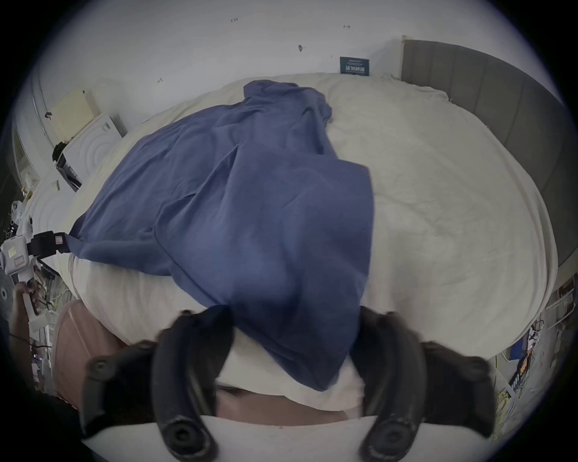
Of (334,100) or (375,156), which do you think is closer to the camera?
(375,156)

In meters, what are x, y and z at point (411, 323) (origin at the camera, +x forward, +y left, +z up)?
(0.096, -0.093, -0.070)

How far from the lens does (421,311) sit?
97mm

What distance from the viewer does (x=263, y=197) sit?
20.1 centimetres

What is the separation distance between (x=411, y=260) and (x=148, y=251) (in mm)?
332

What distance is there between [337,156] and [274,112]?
0.169m

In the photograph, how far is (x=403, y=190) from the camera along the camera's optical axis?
0.153 metres

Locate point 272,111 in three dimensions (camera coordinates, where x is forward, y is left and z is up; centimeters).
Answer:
(26.7, 3.0, 22.3)

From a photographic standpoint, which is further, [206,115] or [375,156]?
[206,115]

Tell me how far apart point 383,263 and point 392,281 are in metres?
0.016

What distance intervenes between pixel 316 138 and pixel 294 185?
0.075 meters

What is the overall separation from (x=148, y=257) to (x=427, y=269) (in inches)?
13.59

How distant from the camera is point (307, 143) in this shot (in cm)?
20.6

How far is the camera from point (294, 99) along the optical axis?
0.281m

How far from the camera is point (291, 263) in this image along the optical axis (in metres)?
0.159

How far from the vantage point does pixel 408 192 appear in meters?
0.151

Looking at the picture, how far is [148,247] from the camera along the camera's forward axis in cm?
20.9

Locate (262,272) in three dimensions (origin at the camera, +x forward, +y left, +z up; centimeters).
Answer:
(16.1, 2.6, -4.0)

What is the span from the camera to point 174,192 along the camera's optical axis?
197 millimetres

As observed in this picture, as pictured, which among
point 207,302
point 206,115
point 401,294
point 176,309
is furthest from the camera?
point 206,115

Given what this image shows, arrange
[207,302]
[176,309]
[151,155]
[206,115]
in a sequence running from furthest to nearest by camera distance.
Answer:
[206,115]
[151,155]
[207,302]
[176,309]

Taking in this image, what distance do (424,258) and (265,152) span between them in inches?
9.25

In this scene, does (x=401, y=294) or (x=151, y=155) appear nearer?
(x=401, y=294)
